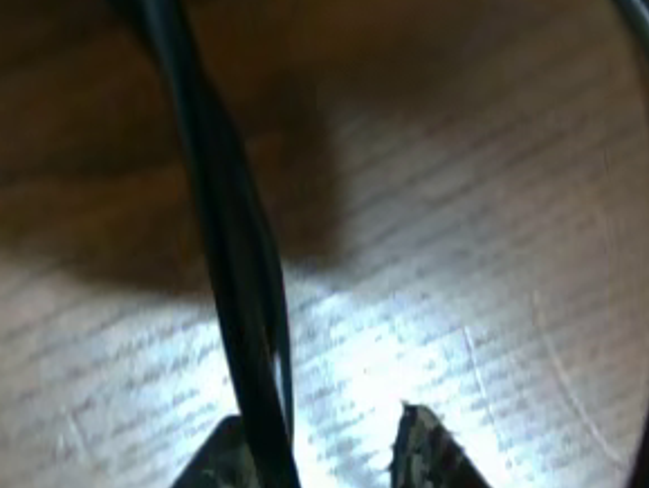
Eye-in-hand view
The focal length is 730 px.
Give me the range from the camera to the point at <405, 16>. Answer in inches. Roughly is fine. -> I'd estimate 4 inches.
Depth reading at the point at <200, 136>? Answer in inches. Roughly is fine. -> About 4 inches.
please estimate depth for the point at <160, 21>
Answer in inches. Roughly is fine. -> 4 inches, roughly.
Find the distance between the point at <200, 136> and the point at <504, 410>. Answer in inches. Roughly is fine. -> It comes to 3 inches.
Distance of the point at <481, 383> from the lens? Answer in inches. Roughly is fine. -> Depth: 5 inches.
What's the range from the camera to the point at <192, 230>? Answer in inches. Roughly is fine. -> Around 4 inches.
The point at <623, 214> — depth? Answer in inches. Roughly is fine. -> Depth: 5 inches.
How much distance separates the camera from the point at <504, 410>? Answer in inches. Roughly is fine. -> Close to 5 inches.
